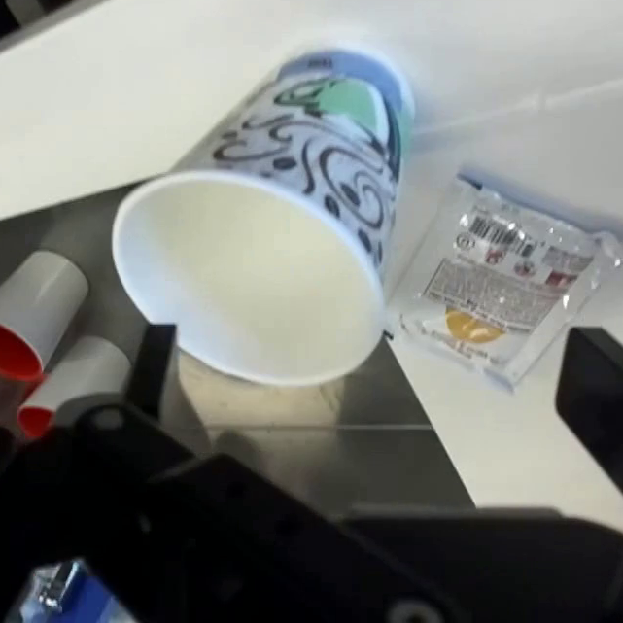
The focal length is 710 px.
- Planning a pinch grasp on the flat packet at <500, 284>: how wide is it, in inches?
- About 2.8 in across.
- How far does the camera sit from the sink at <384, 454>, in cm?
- I'd estimate 71.1 cm.
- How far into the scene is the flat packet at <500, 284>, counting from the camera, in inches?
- Around 12.2 in.
